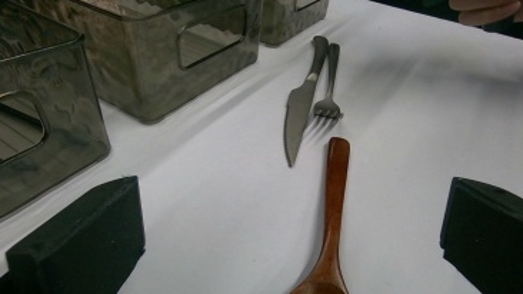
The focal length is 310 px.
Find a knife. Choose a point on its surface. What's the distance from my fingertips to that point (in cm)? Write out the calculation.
Where the fingertips would meet: at (291, 187), depth ~ 11.4 cm
Knife: at (300, 94), depth ~ 27.6 cm
Ahead = object depth - fingertip depth = 27.6 - 11.4 = 16.2 cm
Right of the fingertips ~ 2.3 cm
Down from the fingertips ~ -7.2 cm
Distance = sqrt(ahead**2 + right**2 + down**2) = sqrt(16.2**2 + 2.3**2 + (-7.2)**2) = 17.9 cm
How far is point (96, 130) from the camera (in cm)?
18.7
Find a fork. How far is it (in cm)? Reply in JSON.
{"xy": [326, 107], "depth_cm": 26.5}
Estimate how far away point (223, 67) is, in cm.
27.3
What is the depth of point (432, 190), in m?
0.215
